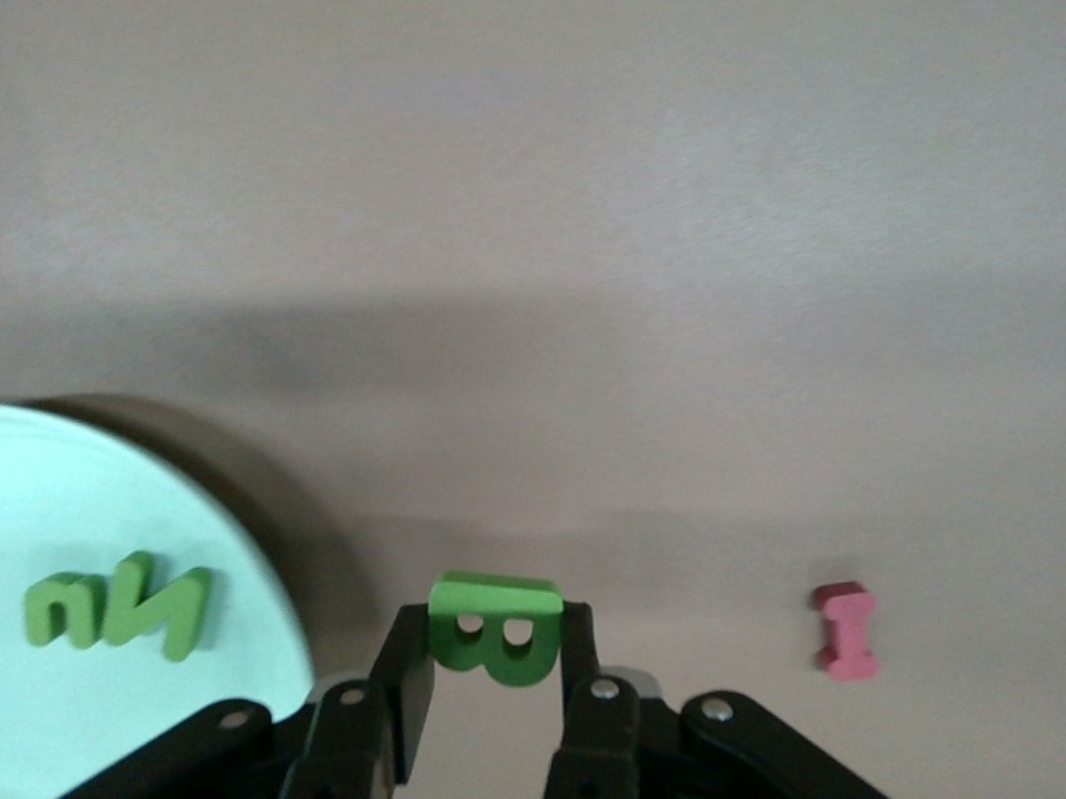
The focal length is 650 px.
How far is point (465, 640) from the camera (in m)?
0.15
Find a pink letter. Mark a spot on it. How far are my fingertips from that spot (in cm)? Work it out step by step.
Where the fingertips would meet: pixel (493, 636), depth ≈ 16.4 cm
Pink letter: pixel (845, 630), depth ≈ 21.5 cm
Ahead = object depth − fingertip depth = 21.5 − 16.4 = 5.1 cm
Right of the fingertips ≈ 11.5 cm
Down from the fingertips ≈ 1.7 cm
Straight-line distance = √(ahead² + right² + down²) = √(5.1² + 11.5² + 1.7²) = 12.7 cm
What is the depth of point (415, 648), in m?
0.14
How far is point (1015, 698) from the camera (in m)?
0.23
